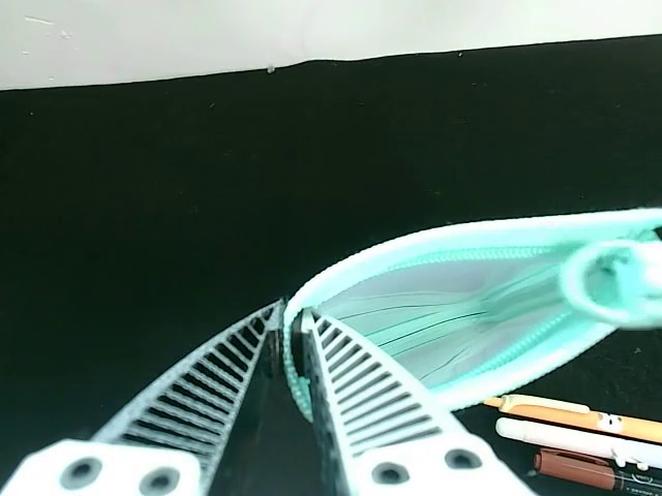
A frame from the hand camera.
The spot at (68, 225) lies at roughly 47.0 cm from the camera.
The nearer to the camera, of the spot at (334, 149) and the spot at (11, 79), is the spot at (334, 149).
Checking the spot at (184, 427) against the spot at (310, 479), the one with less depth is the spot at (184, 427).
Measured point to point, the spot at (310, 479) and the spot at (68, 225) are 34.3 cm apart.
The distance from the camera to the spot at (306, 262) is 40.0 cm.
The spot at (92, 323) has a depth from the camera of 41.1 cm.
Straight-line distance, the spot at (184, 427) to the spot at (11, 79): 59.4 cm.
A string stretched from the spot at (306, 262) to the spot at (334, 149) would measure 12.5 cm.
